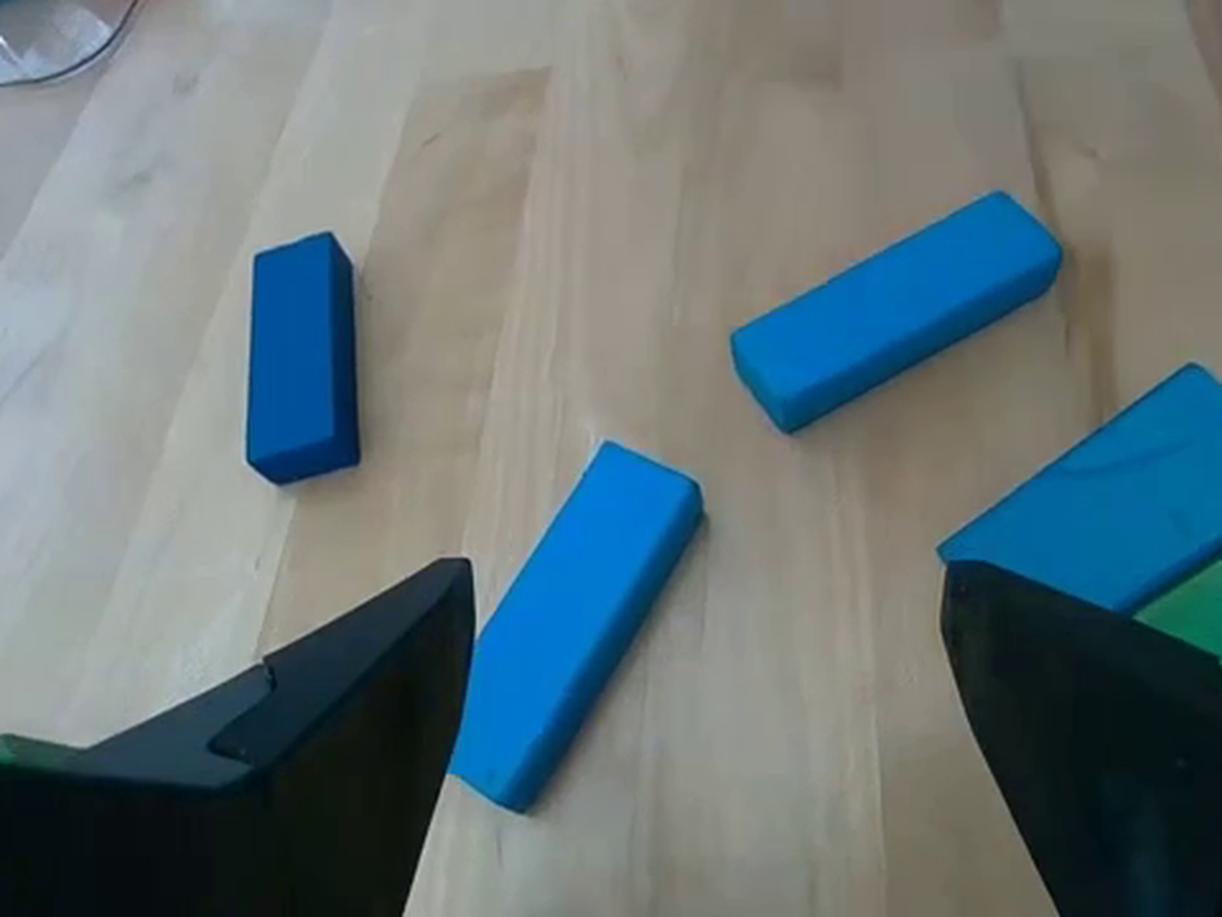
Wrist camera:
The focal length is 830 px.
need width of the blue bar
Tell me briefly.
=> To fit around the blue bar, the fingers should spread 2.7 cm.
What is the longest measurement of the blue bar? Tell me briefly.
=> In the real world, the longest dimension of the blue bar is about 7.5 cm.
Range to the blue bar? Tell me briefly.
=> The blue bar lies at roughly 16.7 cm from the camera.
